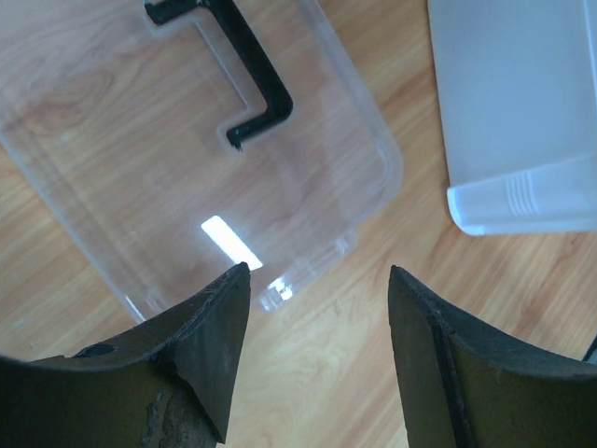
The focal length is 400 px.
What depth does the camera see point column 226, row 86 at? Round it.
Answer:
~23 centimeters
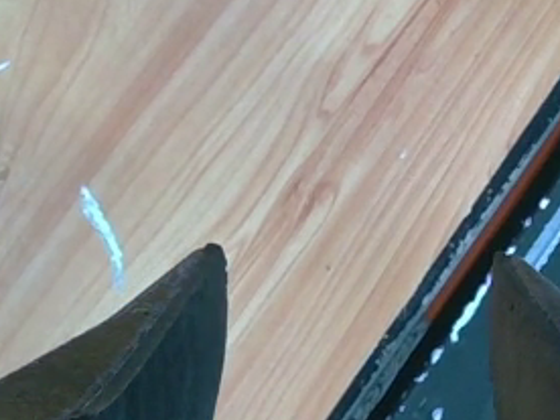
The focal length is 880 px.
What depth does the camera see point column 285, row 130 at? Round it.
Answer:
~27 centimeters
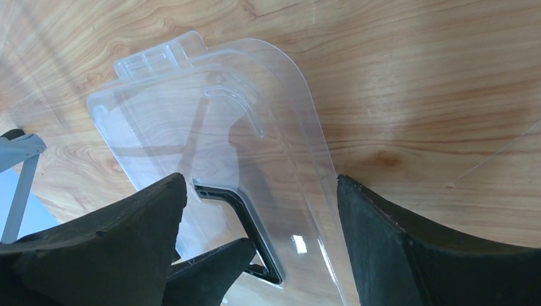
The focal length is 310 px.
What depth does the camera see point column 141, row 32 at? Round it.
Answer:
~17 centimeters
